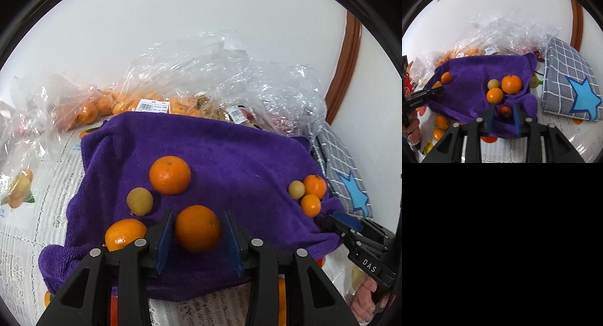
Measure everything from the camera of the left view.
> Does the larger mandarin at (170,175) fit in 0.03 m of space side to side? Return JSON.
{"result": false}
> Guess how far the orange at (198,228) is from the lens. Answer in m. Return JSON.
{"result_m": 0.10}
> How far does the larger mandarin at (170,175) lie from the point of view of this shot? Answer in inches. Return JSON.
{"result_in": 6}
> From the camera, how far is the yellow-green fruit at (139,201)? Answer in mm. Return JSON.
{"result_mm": 125}
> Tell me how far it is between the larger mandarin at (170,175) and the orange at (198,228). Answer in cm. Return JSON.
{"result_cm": 6}
